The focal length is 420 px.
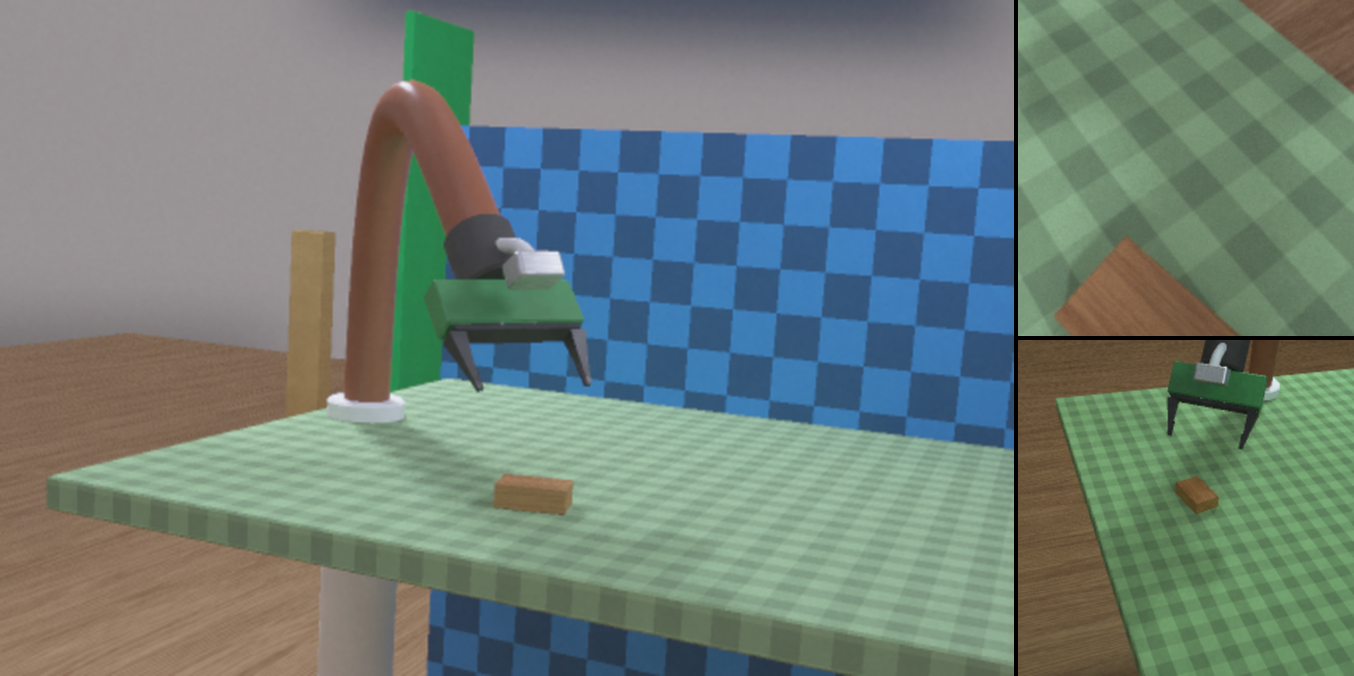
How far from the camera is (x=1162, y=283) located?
0.164 metres

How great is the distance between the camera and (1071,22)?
248 mm

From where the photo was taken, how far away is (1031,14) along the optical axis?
24.9cm

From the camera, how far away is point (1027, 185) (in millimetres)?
199

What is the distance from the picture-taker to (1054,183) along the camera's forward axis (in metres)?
0.201

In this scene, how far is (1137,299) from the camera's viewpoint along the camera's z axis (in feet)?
0.527

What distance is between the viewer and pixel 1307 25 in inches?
45.33

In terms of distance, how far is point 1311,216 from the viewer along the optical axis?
0.673ft
